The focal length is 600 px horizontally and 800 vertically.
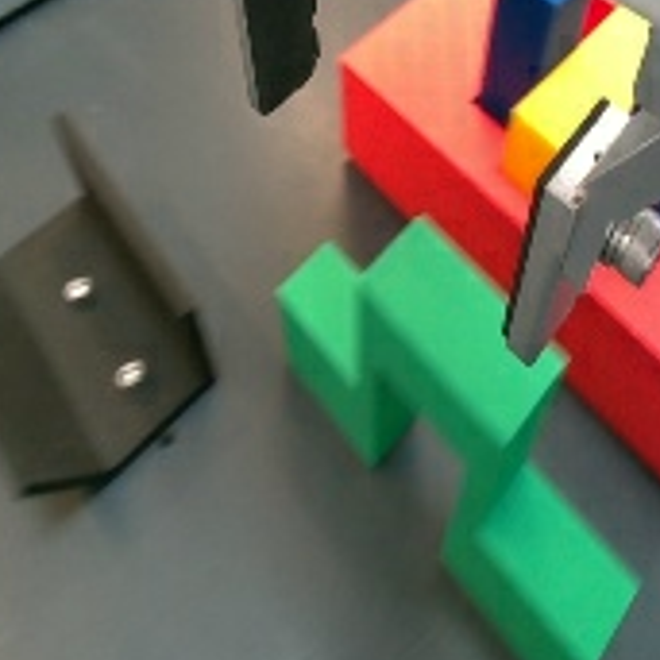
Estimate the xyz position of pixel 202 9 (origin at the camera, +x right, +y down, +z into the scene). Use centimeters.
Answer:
(-8.7, -16.5, 41.4)

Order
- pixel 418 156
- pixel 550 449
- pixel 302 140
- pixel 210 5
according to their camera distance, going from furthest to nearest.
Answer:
pixel 210 5 → pixel 302 140 → pixel 418 156 → pixel 550 449

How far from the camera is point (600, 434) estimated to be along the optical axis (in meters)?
0.274

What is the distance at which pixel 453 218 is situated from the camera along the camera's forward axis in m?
0.294

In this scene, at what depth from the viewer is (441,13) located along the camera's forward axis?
31.7cm

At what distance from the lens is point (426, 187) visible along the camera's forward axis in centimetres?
30.0

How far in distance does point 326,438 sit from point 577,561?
0.117 meters

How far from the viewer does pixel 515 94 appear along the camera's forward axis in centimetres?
26.9

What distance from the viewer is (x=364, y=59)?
11.99 inches

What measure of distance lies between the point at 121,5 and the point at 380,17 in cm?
17.9

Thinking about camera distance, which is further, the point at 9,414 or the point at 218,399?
the point at 218,399

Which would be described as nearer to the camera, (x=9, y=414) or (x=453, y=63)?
(x=9, y=414)

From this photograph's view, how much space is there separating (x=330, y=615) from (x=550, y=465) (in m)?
0.110

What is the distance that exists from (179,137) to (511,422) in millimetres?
263

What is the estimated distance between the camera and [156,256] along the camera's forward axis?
266 millimetres

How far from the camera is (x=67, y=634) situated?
252 millimetres

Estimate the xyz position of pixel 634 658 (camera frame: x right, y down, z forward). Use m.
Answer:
(0.122, 0.099, 0.235)

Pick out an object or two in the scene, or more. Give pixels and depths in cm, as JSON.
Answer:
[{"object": "bright green plastic inverted-T block", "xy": [453, 438], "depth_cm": 19.2}]
